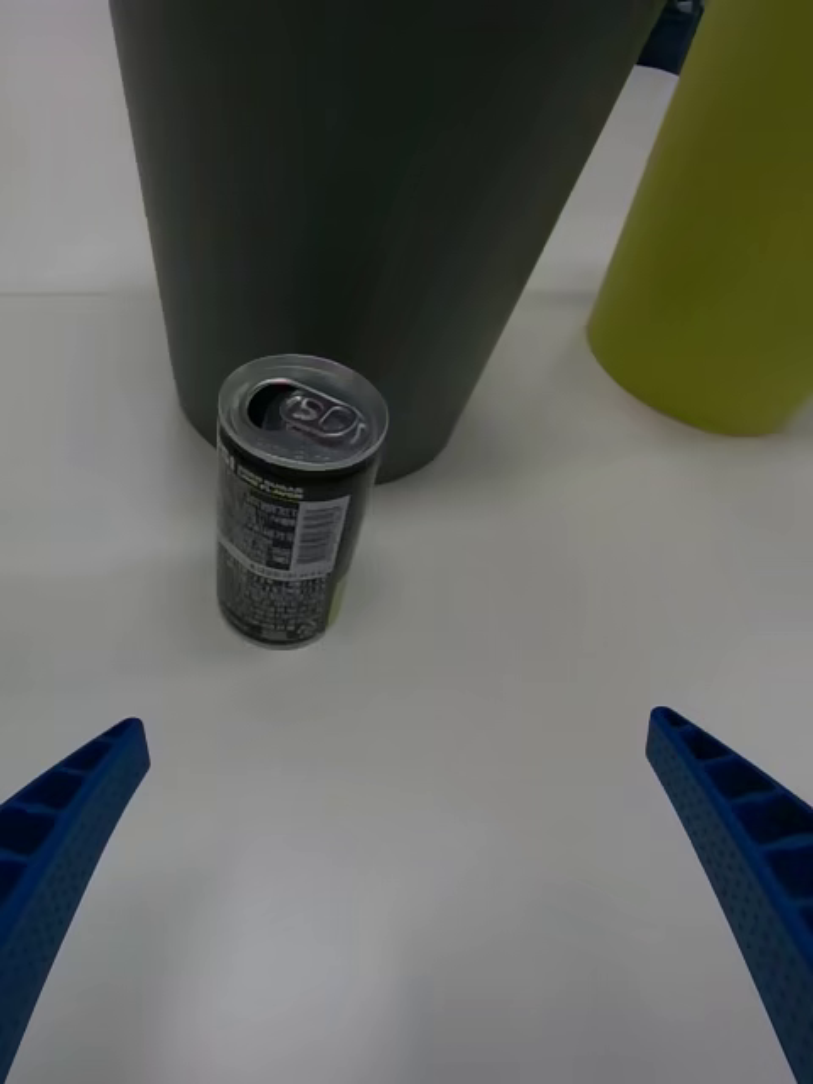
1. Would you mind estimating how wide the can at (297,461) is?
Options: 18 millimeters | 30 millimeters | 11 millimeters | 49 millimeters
49 millimeters
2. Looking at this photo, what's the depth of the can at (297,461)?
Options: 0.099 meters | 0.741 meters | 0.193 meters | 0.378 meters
0.193 meters
